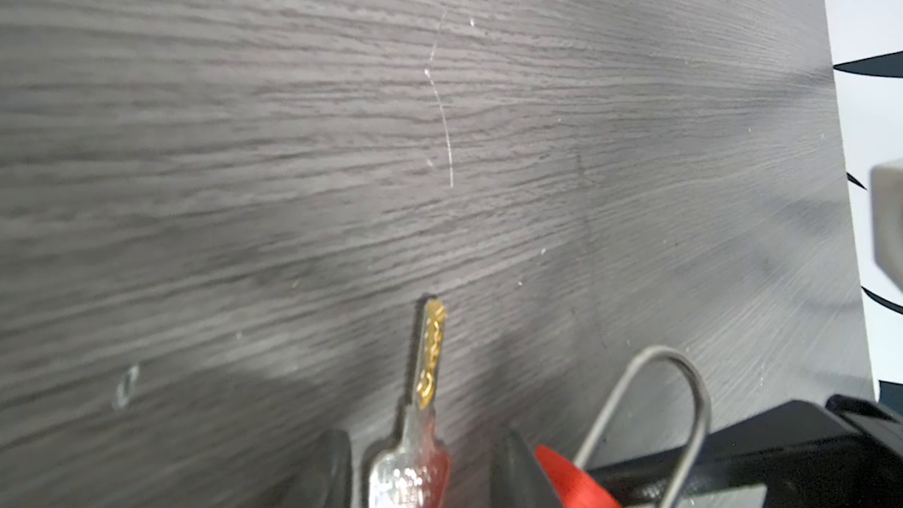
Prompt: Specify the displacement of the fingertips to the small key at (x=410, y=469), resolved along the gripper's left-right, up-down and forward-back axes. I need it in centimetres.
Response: Roughly 0.1 cm to the left, 1.6 cm down and 1.0 cm forward.

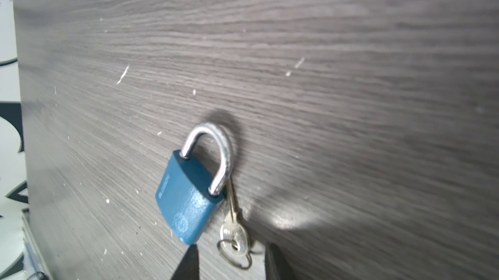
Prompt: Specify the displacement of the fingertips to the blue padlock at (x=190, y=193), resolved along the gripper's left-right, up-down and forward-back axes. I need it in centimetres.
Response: Roughly 2.0 cm to the left, 1.3 cm up and 2.3 cm forward.

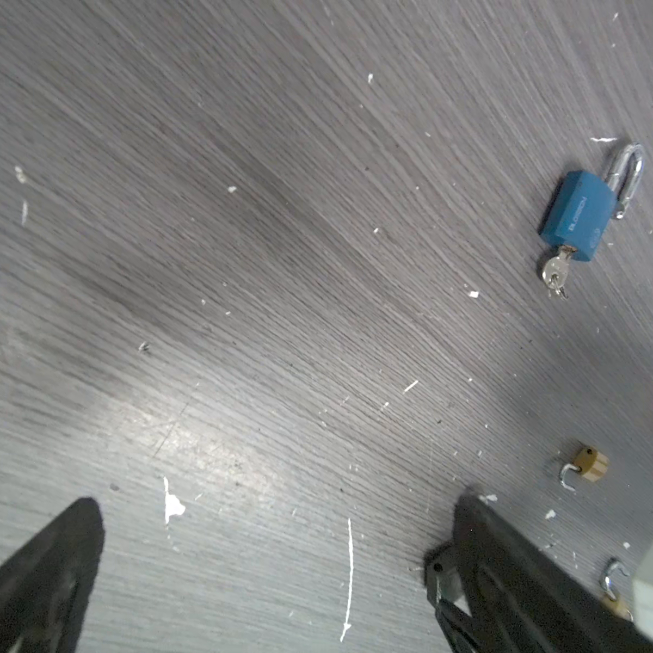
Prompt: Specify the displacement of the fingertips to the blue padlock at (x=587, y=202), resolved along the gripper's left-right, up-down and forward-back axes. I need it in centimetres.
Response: Roughly 17.0 cm to the right, 4.9 cm up and 13.5 cm forward.

